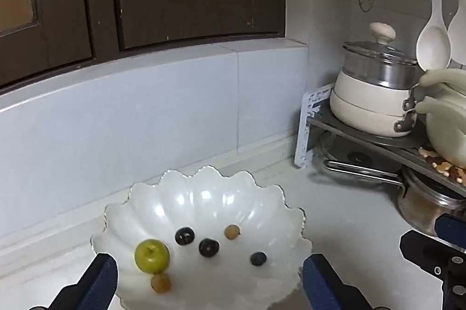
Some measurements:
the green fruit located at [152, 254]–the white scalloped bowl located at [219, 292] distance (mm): 99
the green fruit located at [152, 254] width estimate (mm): 46
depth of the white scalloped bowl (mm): 352
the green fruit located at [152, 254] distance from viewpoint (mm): 354
